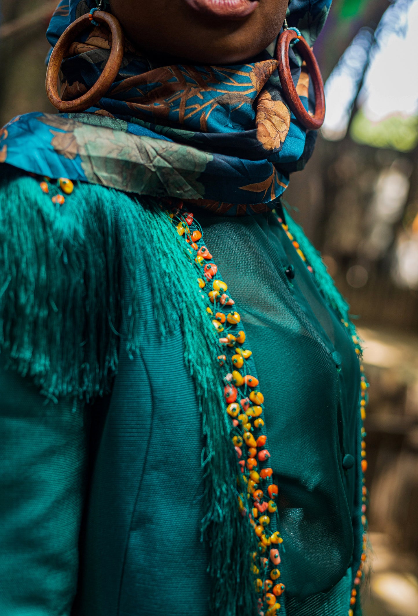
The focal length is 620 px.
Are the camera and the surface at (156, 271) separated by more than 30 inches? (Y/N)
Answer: N
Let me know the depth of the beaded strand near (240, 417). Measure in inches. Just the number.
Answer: 16.5
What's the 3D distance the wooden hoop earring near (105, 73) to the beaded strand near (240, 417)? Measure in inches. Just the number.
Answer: 9.9
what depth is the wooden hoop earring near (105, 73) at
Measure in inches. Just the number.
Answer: 16.8
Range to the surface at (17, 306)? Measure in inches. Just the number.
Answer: 14.8
